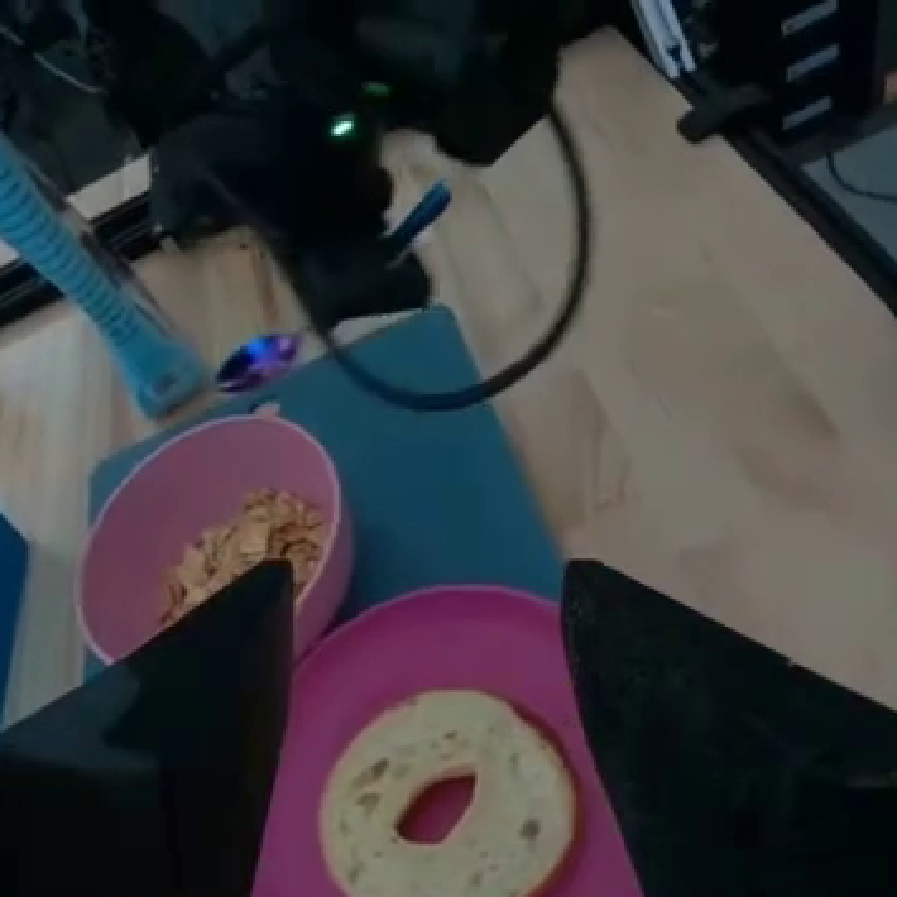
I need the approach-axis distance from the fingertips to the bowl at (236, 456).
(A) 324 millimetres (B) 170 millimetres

A

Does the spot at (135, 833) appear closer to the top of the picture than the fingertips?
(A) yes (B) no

B

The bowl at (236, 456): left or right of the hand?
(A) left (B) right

A

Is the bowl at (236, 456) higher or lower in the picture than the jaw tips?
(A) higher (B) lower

A

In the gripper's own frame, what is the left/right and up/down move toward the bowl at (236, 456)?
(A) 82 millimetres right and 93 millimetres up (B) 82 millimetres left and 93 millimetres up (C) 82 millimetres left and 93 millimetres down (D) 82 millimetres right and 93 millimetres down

C

